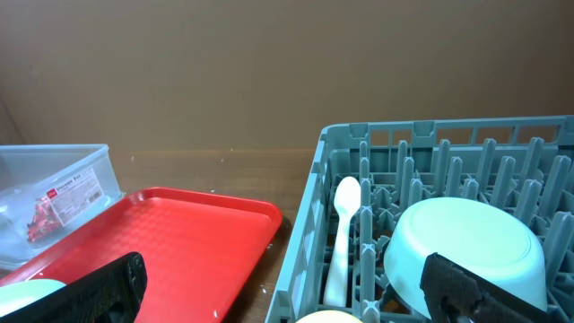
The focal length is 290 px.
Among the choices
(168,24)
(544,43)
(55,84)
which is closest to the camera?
(544,43)

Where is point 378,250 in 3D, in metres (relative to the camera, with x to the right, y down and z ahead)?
(0.099, 0.095, 0.307)

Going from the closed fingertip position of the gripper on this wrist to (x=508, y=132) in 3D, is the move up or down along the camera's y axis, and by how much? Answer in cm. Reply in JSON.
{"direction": "up", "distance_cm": 7.5}

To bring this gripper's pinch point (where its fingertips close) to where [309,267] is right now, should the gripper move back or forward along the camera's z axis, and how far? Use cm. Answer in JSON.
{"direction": "forward", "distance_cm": 16.4}

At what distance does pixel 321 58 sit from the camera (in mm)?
559

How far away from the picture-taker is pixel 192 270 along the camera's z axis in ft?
1.154

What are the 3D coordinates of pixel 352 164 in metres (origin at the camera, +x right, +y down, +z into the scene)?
(0.106, 0.006, 0.458)

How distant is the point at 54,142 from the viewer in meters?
0.827

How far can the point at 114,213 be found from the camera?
0.475 metres

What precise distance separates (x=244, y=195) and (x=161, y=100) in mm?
349

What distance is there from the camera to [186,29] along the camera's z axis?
59.3cm

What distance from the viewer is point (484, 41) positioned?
0.485m

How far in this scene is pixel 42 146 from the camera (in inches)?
21.33

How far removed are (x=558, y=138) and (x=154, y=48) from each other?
723 mm

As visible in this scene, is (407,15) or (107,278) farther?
(407,15)

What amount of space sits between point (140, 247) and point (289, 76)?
40.3cm

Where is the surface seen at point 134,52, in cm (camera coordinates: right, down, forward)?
(-33.5, -24.1, 64.4)

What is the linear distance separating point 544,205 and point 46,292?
1.884 feet

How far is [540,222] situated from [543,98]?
1.038 feet

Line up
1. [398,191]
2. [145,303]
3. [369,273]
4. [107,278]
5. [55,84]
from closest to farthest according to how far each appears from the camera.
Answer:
[107,278] → [369,273] → [145,303] → [398,191] → [55,84]

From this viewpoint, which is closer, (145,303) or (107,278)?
(107,278)

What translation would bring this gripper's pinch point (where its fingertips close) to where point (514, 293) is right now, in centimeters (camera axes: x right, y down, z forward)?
(15.0, 5.2, 9.3)

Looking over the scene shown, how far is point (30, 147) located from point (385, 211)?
64.3cm

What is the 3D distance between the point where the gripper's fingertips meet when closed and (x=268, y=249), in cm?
28.7

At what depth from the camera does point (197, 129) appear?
693 mm

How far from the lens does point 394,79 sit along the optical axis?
54.4 cm
